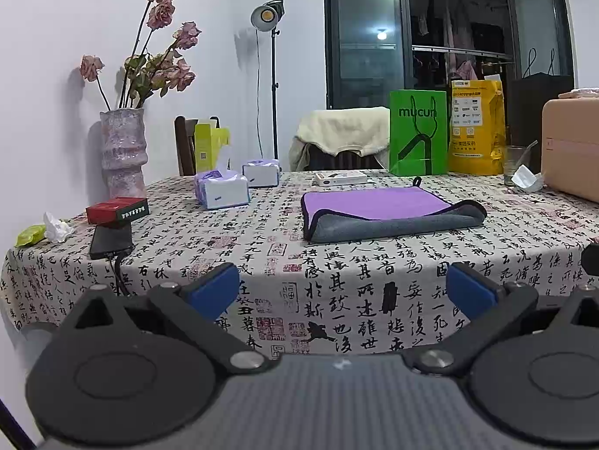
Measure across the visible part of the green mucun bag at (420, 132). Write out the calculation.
True size ≈ 18.5 cm
Edges: (390, 132), (447, 132)
Size in pixels = 447 - 390 = 57 px
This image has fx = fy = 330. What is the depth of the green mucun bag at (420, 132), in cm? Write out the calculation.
Distance = focal length * true size / size in pixels = 330 * 18.5 / 57 = 107.1 cm
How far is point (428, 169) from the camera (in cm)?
100.6
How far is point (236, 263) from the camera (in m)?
0.385
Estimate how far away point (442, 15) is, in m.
3.358
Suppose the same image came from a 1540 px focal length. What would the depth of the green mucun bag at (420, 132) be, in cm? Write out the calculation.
Distance = focal length * true size / size in pixels = 1540 * 18.5 / 57 = 499.8 cm
